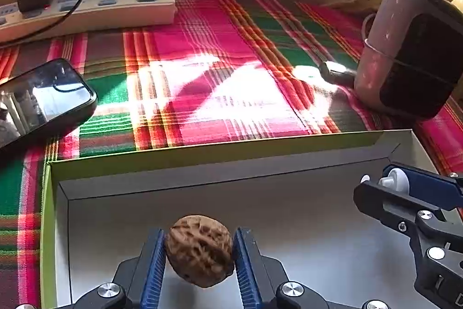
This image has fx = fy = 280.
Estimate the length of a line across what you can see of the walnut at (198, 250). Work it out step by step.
Physical size ≈ 3.0 cm
Edges: (197, 214), (201, 287)
Apparent size = √((201 - 197)² + (287 - 214)²) = 73 px
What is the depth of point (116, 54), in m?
0.233
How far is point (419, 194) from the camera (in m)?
0.130
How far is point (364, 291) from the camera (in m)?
0.133
